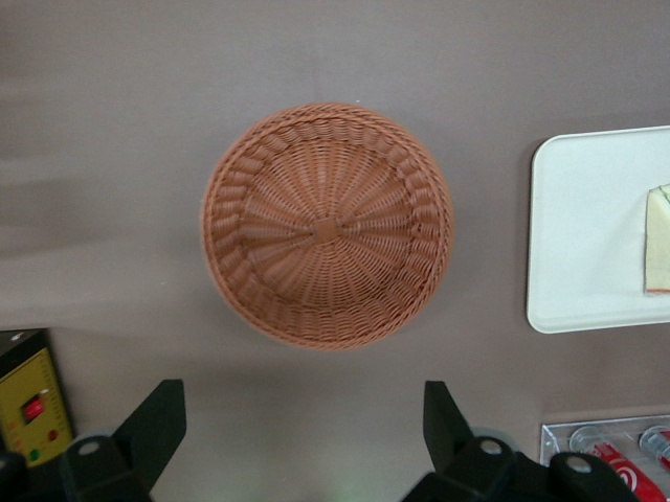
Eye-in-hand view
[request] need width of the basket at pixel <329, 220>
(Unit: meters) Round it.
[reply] 0.29 m
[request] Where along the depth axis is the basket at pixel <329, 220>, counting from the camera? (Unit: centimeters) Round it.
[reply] 51 cm
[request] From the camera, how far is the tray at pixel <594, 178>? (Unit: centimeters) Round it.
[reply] 52 cm
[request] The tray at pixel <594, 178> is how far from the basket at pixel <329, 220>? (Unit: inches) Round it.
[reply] 14 in
